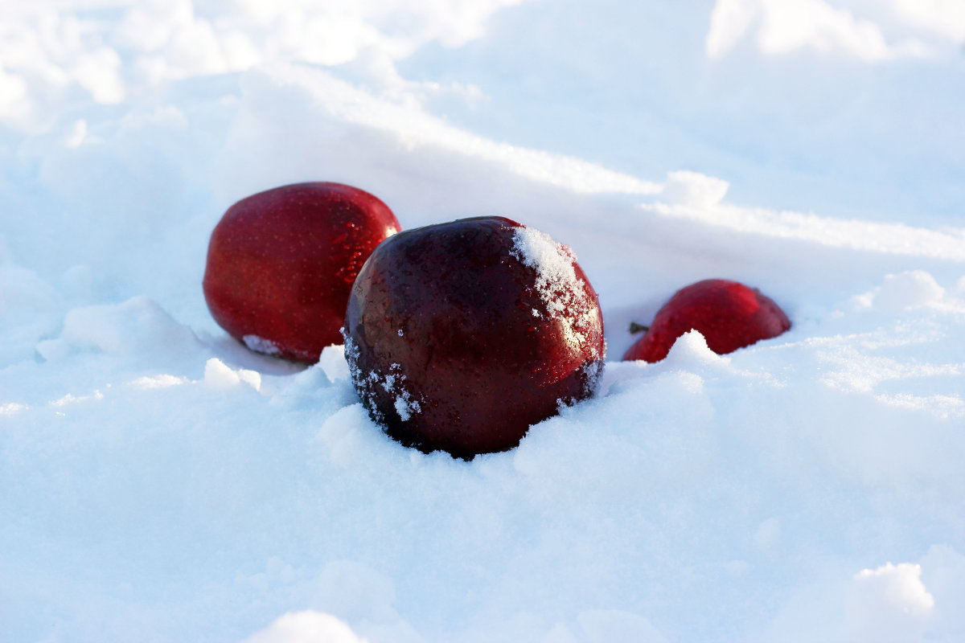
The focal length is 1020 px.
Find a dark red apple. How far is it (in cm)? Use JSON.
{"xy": [472, 334], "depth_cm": 29.0}
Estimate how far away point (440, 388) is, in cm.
29.5
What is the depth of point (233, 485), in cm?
28.7
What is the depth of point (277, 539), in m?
0.27
